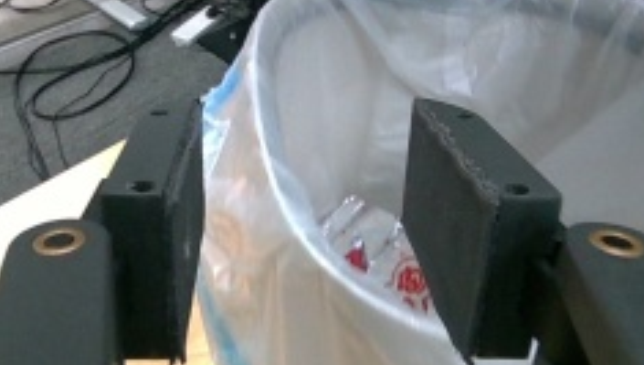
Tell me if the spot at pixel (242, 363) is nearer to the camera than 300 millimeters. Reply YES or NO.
YES.
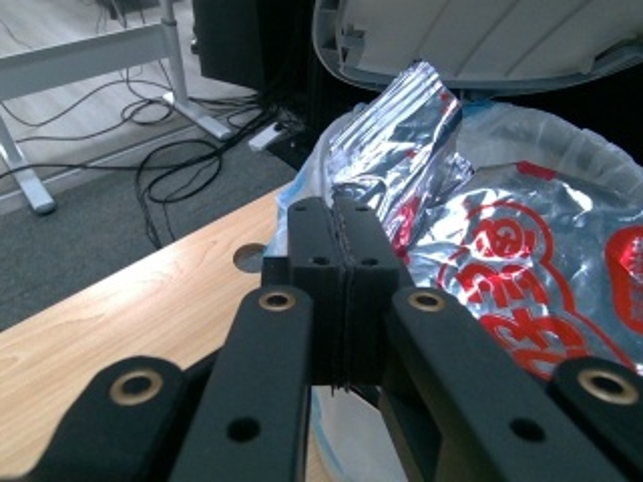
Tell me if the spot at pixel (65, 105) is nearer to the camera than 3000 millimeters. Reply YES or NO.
YES.
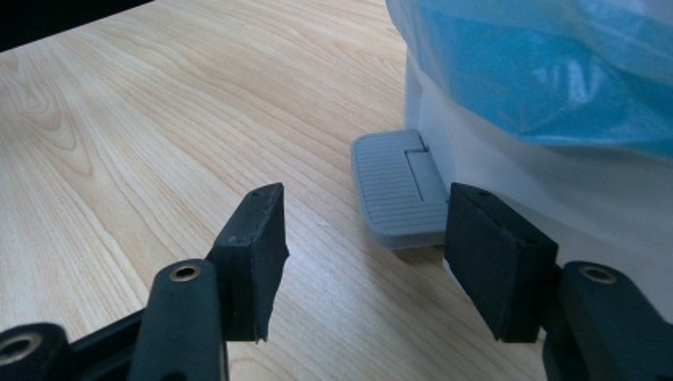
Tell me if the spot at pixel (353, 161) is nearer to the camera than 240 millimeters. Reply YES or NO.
YES.
